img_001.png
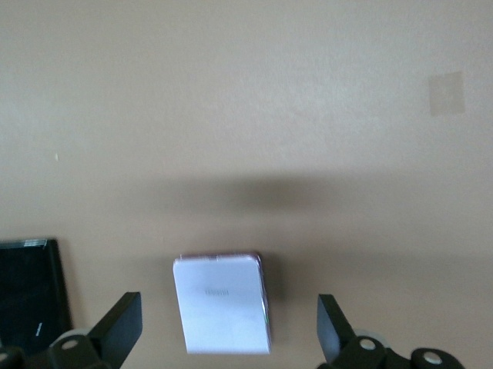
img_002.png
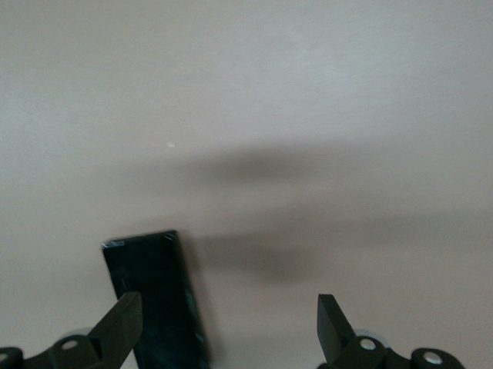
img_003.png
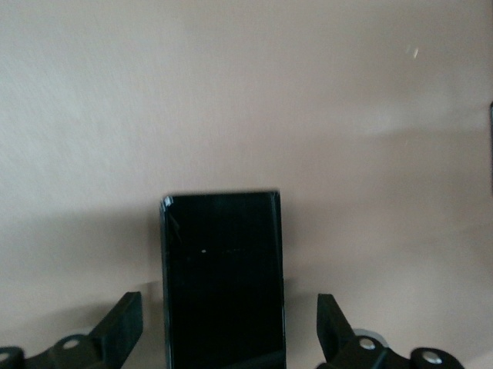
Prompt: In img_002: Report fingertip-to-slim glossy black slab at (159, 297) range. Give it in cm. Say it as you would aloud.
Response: Thirteen centimetres

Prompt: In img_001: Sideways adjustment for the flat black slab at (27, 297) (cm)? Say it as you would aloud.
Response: Twenty centimetres to the left

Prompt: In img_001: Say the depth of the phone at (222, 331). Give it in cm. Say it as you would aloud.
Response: Twenty-five centimetres

